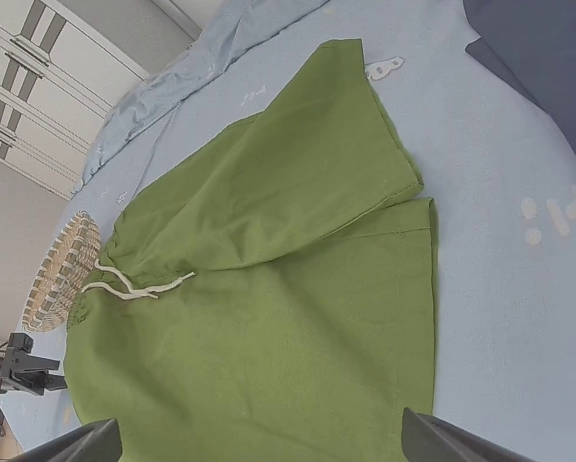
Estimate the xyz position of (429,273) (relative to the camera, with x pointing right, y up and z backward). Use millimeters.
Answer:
(88, -24, -182)

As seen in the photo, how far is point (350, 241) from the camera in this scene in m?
0.22

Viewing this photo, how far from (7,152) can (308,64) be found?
97.16 inches

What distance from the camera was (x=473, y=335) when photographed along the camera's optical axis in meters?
0.15

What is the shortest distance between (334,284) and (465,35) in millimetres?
299

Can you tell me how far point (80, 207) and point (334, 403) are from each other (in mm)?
1142

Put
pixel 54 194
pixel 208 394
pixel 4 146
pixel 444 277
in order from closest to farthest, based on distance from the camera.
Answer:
pixel 444 277 → pixel 208 394 → pixel 4 146 → pixel 54 194

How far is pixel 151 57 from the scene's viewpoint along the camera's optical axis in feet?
4.27

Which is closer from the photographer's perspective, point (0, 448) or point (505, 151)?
point (505, 151)

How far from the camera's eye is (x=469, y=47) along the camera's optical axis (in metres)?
0.27

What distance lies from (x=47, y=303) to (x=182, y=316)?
0.33m

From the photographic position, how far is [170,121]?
722mm

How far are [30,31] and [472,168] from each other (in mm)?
1766

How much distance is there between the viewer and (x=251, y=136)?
1.007 ft

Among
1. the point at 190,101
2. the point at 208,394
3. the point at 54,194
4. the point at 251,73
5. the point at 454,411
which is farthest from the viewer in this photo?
the point at 54,194

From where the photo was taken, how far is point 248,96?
1.629 ft

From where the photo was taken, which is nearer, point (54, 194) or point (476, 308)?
point (476, 308)

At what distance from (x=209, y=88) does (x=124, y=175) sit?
32.0cm

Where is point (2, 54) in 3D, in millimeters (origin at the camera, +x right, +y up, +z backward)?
(-1409, 967, -1068)

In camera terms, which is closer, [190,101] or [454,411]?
[454,411]

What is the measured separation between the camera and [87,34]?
3.516 feet

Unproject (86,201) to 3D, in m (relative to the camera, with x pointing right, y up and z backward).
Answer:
(-0.700, 0.121, -0.945)

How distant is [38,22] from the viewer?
0.98 metres
